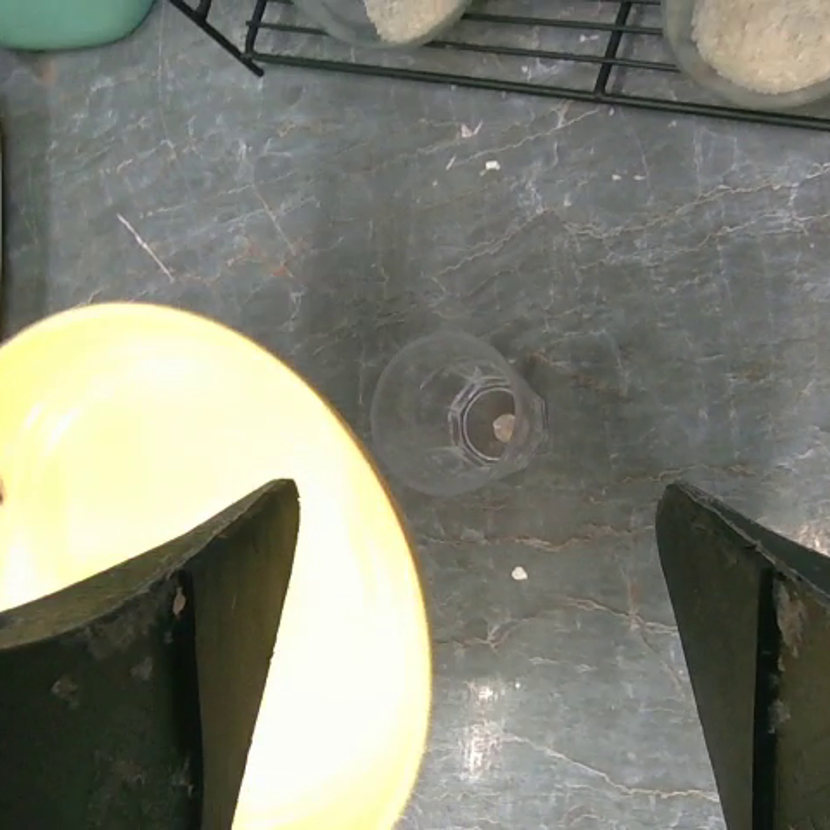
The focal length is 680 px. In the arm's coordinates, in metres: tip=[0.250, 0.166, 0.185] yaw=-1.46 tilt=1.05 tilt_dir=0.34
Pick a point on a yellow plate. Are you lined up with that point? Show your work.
Yellow plate: at (120, 422)
Spot straight below the gripper: (616, 499)
Gap right in the picture ≈ -0.142 m
Gap up in the picture ≈ 0.028 m
Picture right, in the arm's axes = (cos(yaw), sin(yaw)) = (cos(-1.46), sin(-1.46)) = (0.111, -0.994)
Picture up, in the arm's axes = (-sin(yaw), cos(yaw)) = (0.994, 0.111)
Move = gap right × picture right + gap up × picture up = -0.142 × (0.111, -0.994) + 0.028 × (0.994, 0.111) = (0.012, 0.144) m
Target = tip + move = (0.250, 0.166) + (0.012, 0.144) = (0.262, 0.310) m
Distance to move = √(0.012² + 0.144²) = 0.144 m
Lined up (within 0.02 m)? 0.144 ≥ 0.02, so no
